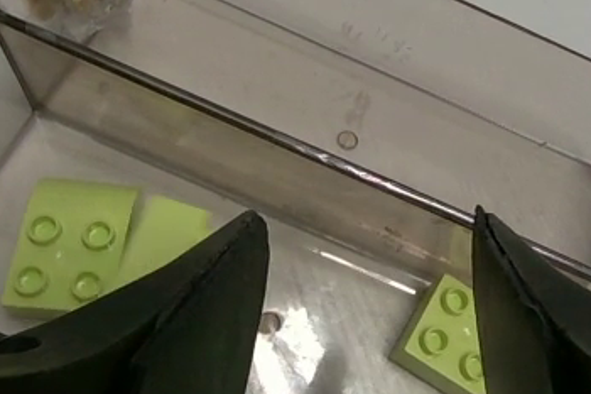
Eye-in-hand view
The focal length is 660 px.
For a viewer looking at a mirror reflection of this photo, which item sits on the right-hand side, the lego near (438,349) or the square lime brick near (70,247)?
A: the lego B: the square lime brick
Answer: B
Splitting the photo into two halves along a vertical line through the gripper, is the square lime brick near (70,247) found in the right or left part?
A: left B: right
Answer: A
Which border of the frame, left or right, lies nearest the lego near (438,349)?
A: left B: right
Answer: B
